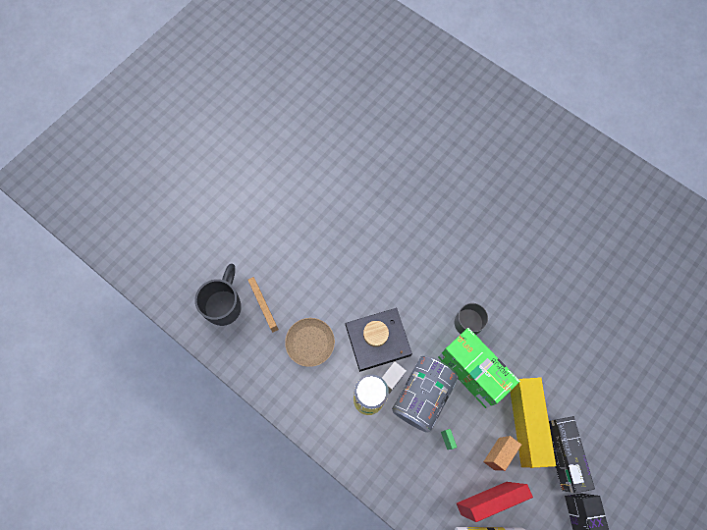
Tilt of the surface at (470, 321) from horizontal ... 0°
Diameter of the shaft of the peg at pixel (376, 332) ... 4 centimetres
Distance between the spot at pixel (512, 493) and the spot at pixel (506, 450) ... 8 centimetres
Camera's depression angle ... 71°
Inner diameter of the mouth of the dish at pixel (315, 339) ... 9 centimetres
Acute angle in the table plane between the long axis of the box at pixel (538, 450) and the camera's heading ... 6°
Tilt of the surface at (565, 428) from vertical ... 89°
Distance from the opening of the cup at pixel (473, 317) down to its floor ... 4 centimetres
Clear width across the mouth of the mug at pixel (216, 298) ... 7 centimetres
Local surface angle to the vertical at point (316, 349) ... 90°
